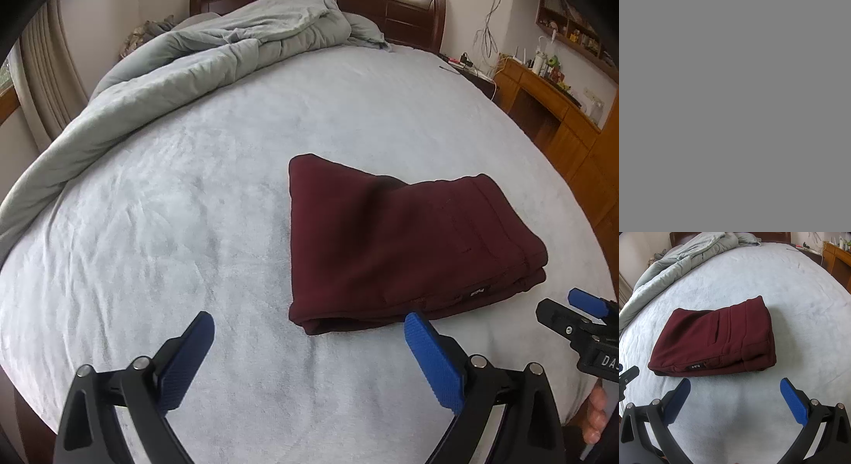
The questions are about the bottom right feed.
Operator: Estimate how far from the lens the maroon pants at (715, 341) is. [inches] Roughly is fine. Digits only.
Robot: 8
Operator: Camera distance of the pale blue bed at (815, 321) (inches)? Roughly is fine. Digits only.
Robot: 10
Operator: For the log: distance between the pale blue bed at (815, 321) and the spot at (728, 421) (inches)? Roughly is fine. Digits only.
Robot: 14
